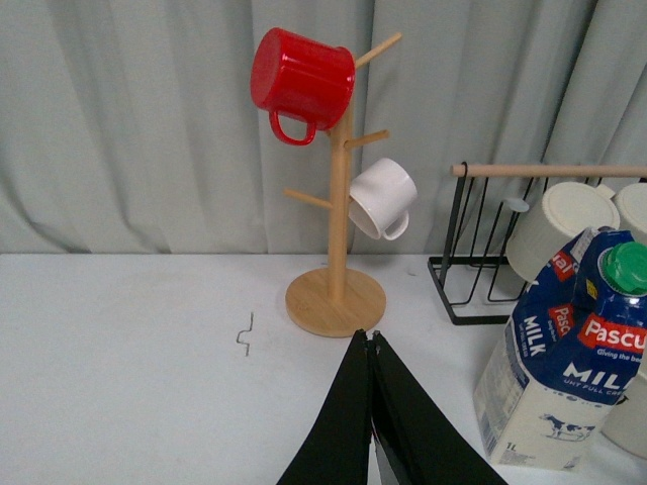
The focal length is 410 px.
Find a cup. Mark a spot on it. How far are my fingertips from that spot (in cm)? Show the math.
Where the fingertips would meet: pixel (359, 333), depth ≈ 10.2 cm
Cup: pixel (382, 191), depth ≈ 43.6 cm
Forward = object depth - fingertip depth = 43.6 - 10.2 = 33.4 cm
Right of the fingertips ≈ 5.5 cm
Down from the fingertips ≈ -8.3 cm
Distance = √(forward² + right² + down²) = √(33.4² + 5.5² + (-8.3)²) = 34.9 cm
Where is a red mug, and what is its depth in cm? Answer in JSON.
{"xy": [301, 76], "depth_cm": 32.3}
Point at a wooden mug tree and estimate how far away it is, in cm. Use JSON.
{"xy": [336, 300], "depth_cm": 49.6}
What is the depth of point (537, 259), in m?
0.431
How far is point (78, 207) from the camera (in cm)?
53.5
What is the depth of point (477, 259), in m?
0.587
